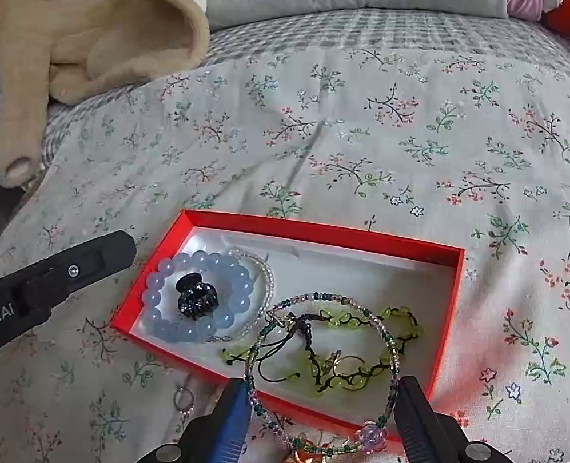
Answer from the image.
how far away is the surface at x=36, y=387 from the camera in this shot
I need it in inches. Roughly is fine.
Looks like 10 in.

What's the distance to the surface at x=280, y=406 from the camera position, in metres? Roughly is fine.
0.14 m.

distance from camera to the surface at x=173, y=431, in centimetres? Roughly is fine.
Estimated at 19 cm.

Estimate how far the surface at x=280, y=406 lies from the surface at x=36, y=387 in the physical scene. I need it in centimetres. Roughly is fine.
It comes to 26 cm.

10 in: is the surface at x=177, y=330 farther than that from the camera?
nope

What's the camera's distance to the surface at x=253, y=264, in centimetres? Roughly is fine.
21 cm from the camera.

